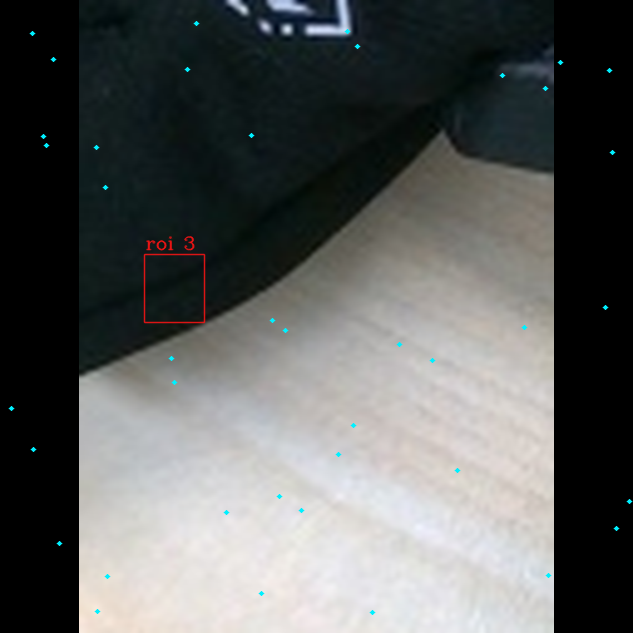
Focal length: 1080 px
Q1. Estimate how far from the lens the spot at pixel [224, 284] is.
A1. 115 millimeters

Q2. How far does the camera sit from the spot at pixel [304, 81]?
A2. 95 millimeters

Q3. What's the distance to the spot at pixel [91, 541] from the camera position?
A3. 151 millimeters

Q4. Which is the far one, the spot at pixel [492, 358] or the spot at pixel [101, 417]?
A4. The spot at pixel [101, 417]

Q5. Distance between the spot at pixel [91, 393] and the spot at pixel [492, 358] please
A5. 54 millimeters

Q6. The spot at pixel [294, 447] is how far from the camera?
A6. 139 millimeters

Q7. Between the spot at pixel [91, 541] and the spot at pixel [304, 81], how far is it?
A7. 78 millimeters

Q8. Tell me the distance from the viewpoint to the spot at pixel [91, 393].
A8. 151 millimeters

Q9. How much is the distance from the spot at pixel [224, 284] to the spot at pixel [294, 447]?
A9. 31 millimeters

